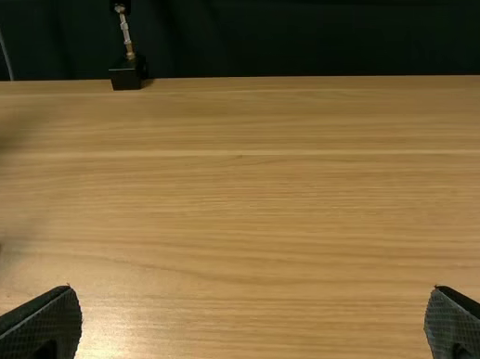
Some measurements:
The small black block located at (x=128, y=73) — how wide is it in reality? (Unit: millimetres)
62mm

Quick one: depth of the small black block located at (x=128, y=73)? (Unit: millimetres)
564mm

